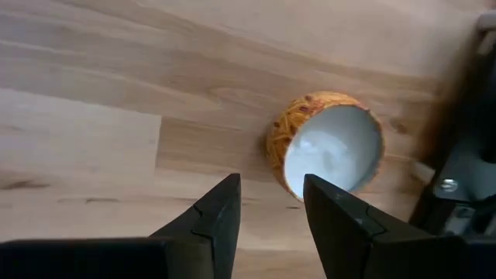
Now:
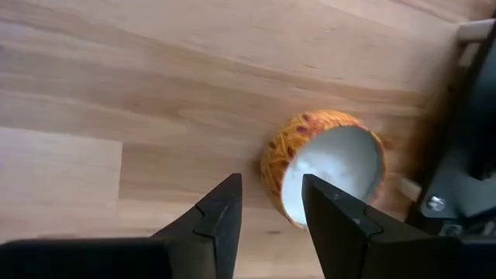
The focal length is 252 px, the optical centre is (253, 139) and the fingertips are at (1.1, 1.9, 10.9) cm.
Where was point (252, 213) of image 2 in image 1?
[262, 187]
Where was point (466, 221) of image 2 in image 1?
[479, 203]
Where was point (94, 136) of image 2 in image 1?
[138, 109]
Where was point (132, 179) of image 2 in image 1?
[168, 151]
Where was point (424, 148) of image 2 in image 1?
[438, 133]
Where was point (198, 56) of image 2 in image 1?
[230, 39]
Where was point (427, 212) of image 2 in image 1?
[439, 193]
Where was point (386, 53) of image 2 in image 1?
[405, 39]
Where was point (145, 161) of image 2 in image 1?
[179, 134]
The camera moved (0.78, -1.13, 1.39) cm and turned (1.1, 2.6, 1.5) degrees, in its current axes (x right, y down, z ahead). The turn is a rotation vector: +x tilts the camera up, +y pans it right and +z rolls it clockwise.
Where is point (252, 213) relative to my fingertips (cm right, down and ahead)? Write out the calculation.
In image 1: (262, 187)
Lens distortion: small
With the camera's turn undone = (262, 187) rotated by (-1.1, -2.6, -1.5) degrees = (252, 192)
Parallax in y = 192 - 213 = -21 px
Pixels from centre = 192 - 139 = 53 px
Depth = (focal length * move down - pixels from centre * move ahead) / parallax = (252 * (-1.13) - 53 * 1.39) / (-21) = (-284.76 - 73.67) / (-21) = -358.43 / (-21) = 17.1 cm
Right of the camera = (x - centre x) * depth / focal length = (252 - 253) * 17.1 / 252 = -0.1 cm
Down from the camera = (y - centre y) * depth / focal length = (213 - 139) * 17.1 / 252 = 5.0 cm
From the fingertips = (right, down, depth) - fingertips = (-0.1, 5.0, 17.1) - (1.1, 1.9, 10.9) = (-1.2, 3.1, 6.2) cm
Between the fingers? no
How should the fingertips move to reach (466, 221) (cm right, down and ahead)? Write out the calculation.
In image 1: (479, 203)
Lens distortion: small
With the camera's turn undone = (479, 203) rotated by (-1.1, -2.6, -1.5) degrees = (462, 200)
Parallax in y = 200 - 221 = -21 px
Pixels from centre = 200 - 139 = 61 px
Depth = (focal length * move down - pixels from centre * move ahead) / parallax = (252 * (-1.13) - 61 * 1.39) / (-21) = (-284.76 - 84.79) / (-21) = -369.55 / (-21) = 17.6 cm
Right of the camera ~ 15.1 cm
Down from the camera ~ 5.8 cm
From the fingertips = (right, down, depth) - fingertips = (15.1, 5.8, 17.6) - (1.1, 1.9, 10.9) = (14.0, 3.9, 6.7) cm
Between the fingers? no
